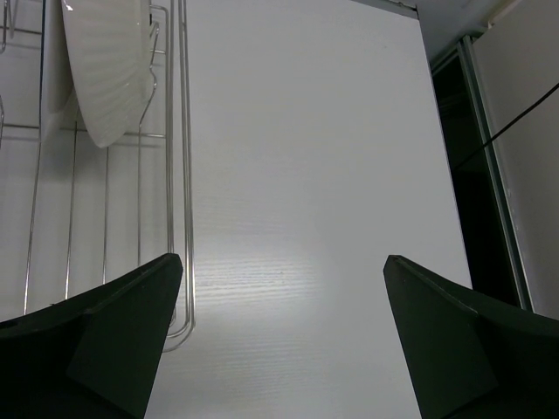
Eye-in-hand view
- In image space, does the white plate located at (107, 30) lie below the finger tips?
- No
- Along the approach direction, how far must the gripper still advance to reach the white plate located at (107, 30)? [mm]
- ~155 mm
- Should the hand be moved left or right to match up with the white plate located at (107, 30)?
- Left
